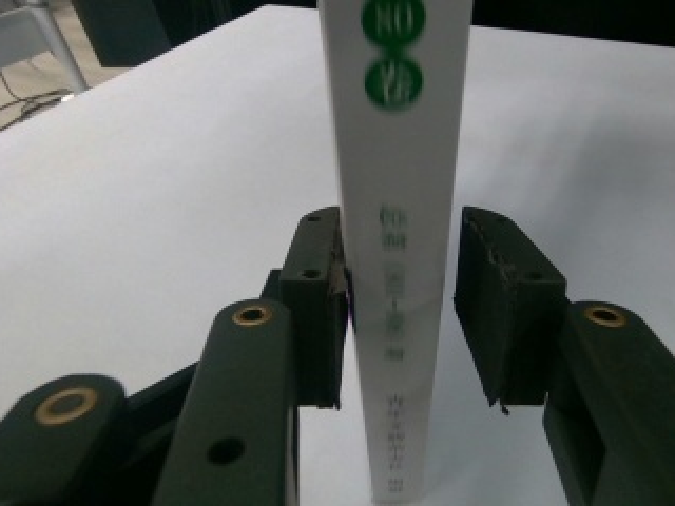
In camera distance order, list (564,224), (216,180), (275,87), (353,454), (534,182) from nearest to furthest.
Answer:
(353,454) < (564,224) < (534,182) < (216,180) < (275,87)

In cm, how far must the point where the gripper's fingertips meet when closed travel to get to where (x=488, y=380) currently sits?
3.4

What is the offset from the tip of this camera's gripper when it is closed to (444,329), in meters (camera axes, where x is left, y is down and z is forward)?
(-0.029, 0.027, 0.089)

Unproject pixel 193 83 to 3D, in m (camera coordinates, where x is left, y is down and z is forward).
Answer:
(0.133, -0.157, 0.433)

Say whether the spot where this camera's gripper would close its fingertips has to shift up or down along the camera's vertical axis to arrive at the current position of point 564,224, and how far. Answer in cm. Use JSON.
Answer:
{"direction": "up", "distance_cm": 2.3}

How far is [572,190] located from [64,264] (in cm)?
29.4

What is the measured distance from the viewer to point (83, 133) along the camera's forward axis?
1.239 feet

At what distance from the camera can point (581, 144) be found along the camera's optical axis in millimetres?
298

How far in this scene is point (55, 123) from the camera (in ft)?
1.306

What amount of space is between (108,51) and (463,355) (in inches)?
87.06

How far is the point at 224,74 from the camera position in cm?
44.0

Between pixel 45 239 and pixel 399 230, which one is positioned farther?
pixel 45 239

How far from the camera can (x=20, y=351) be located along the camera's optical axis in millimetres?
221

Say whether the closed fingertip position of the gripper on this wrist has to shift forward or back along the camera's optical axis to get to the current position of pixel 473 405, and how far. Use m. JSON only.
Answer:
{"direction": "forward", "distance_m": 0.061}

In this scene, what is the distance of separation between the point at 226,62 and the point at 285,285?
0.443m

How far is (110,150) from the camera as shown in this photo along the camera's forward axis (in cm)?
35.2

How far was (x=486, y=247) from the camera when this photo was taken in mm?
88

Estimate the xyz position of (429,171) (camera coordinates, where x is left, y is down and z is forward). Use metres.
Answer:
(-0.015, -0.013, 0.074)

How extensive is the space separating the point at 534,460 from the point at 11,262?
0.934ft

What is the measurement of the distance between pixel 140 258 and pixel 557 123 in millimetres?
291

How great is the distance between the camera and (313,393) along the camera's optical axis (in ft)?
0.273

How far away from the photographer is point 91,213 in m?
0.296

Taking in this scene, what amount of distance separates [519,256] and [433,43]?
4.2 cm

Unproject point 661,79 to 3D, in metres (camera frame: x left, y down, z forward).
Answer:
(-0.269, -0.145, 0.357)

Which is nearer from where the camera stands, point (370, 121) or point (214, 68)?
point (370, 121)

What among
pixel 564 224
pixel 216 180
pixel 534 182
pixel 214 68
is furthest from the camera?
pixel 214 68
